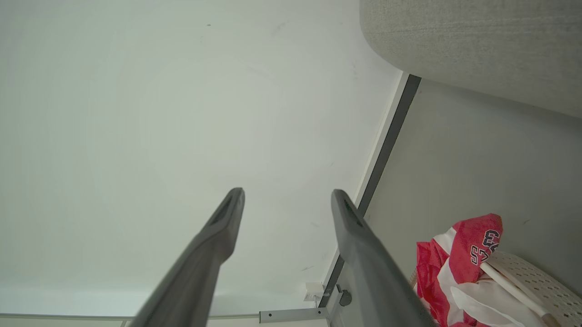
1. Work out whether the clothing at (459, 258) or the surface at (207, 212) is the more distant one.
surface at (207, 212)
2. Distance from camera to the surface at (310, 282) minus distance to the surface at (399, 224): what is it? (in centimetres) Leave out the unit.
39.6
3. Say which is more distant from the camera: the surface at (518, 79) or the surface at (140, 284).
surface at (140, 284)
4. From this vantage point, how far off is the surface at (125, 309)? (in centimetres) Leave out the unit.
94.2
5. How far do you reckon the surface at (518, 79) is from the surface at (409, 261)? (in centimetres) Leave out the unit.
60.2
